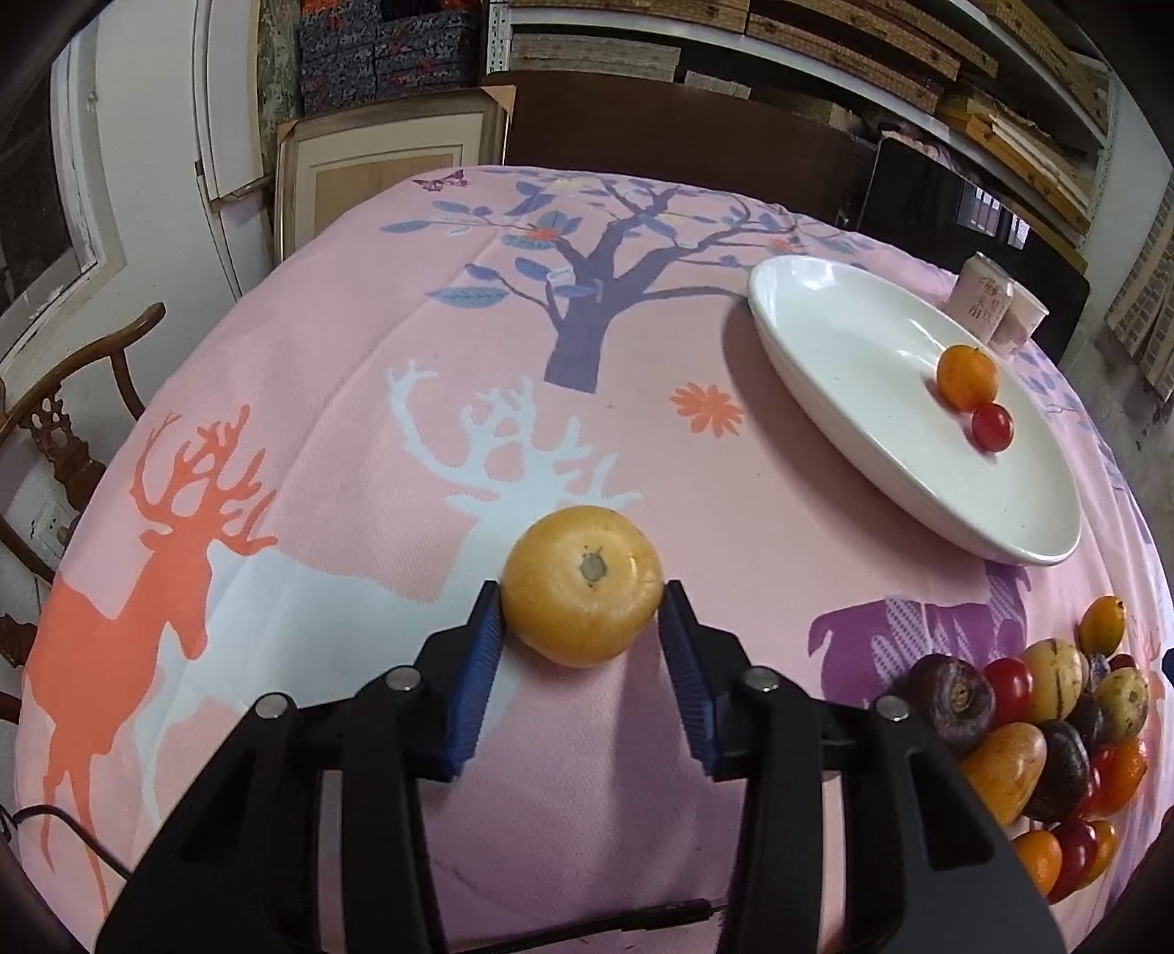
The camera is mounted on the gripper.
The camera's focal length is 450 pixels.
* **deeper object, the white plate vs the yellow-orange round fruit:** white plate
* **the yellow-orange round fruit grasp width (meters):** 0.04
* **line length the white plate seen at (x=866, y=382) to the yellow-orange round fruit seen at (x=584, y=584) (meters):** 0.22
